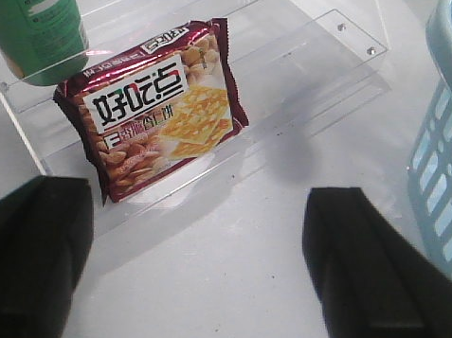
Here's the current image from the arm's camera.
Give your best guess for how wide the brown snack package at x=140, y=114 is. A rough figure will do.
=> ~135 mm.
